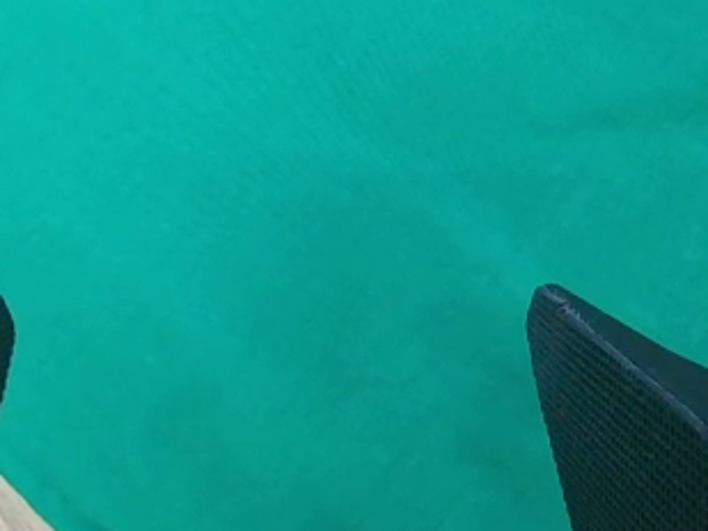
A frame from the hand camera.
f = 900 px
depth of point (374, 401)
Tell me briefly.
Measured from the camera, point (374, 401) is 10.9 inches away.
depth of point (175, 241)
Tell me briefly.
Measured from the camera, point (175, 241) is 11.8 inches away.
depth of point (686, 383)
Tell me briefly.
Measured from the camera, point (686, 383) is 4.1 inches away.
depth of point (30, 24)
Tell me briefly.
Measured from the camera, point (30, 24) is 12.9 inches away.
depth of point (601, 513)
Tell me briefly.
Measured from the camera, point (601, 513) is 4.8 inches away.
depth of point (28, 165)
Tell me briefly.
Measured from the camera, point (28, 165) is 12.5 inches away.
